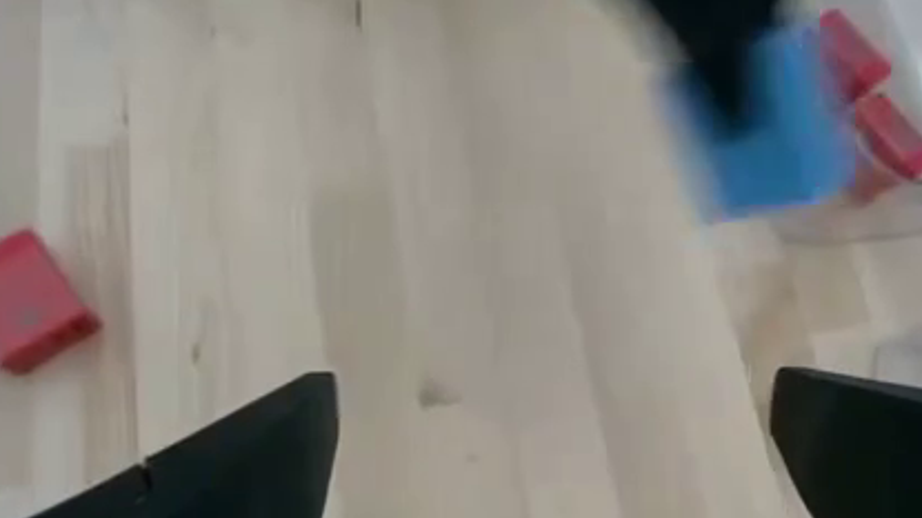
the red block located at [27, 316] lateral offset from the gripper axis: left by 23.4 cm
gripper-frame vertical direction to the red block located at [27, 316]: down
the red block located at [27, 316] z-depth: 33.9 cm
